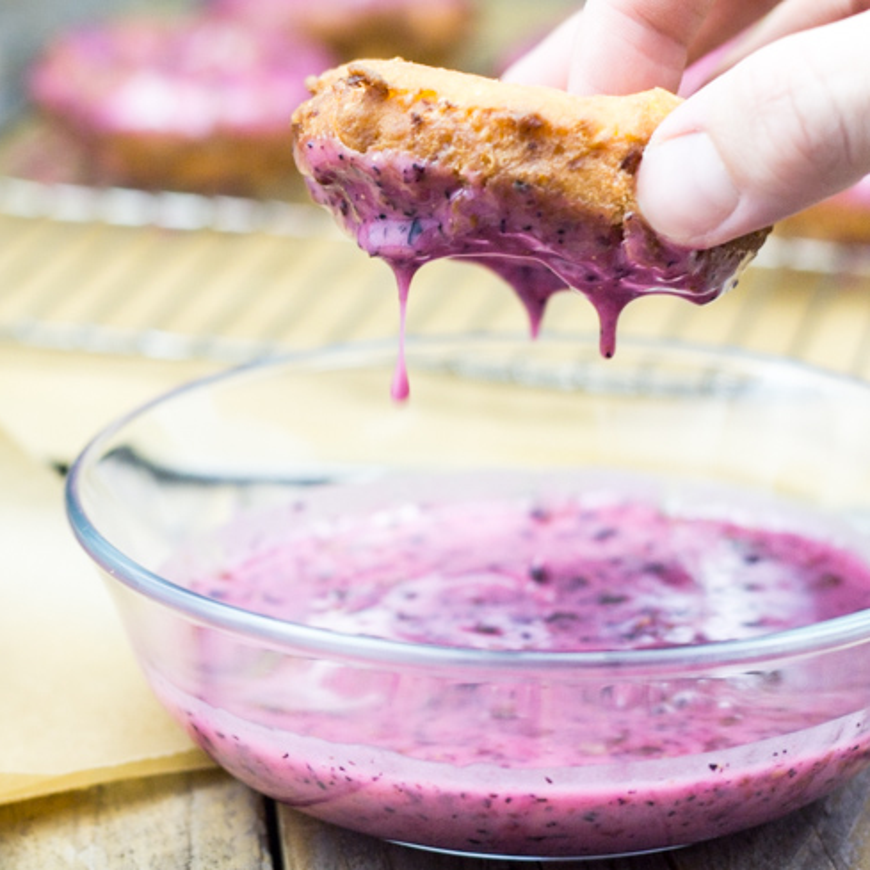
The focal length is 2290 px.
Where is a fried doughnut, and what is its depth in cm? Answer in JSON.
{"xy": [500, 182], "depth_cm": 34.4}
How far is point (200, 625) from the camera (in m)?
0.36
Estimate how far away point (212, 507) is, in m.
0.46
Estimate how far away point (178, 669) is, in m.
0.37
